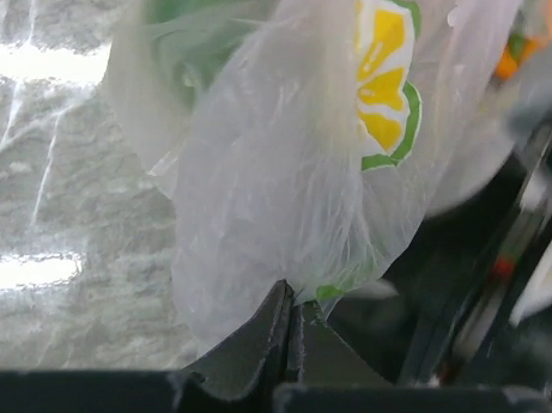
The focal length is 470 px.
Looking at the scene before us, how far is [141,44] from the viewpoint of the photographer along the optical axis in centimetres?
24.8

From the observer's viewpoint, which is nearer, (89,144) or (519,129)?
(519,129)

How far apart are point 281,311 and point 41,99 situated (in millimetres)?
192

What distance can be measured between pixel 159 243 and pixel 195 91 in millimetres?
86

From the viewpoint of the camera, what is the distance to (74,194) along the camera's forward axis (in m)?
0.255

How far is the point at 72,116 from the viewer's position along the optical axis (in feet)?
0.818

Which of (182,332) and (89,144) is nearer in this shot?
(89,144)

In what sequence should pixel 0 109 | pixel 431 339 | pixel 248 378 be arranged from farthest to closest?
pixel 0 109
pixel 431 339
pixel 248 378

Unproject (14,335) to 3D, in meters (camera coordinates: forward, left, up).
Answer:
(0.257, 0.139, -0.070)

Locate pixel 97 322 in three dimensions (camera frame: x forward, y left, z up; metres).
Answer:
(0.267, 0.100, -0.065)

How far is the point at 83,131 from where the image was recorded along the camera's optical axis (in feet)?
0.825

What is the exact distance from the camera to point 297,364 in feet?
0.271

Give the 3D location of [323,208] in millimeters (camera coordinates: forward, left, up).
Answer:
(145, -15, -1)

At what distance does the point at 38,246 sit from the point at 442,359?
0.689ft

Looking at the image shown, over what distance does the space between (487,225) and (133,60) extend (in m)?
0.189

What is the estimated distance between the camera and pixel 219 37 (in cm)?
24.2

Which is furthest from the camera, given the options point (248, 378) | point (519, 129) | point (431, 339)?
point (431, 339)

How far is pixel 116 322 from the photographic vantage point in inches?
10.60

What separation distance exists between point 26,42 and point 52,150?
52mm

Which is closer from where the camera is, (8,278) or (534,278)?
(534,278)

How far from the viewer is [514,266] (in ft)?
0.462

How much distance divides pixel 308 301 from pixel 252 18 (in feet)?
0.559

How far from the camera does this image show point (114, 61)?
0.249 metres
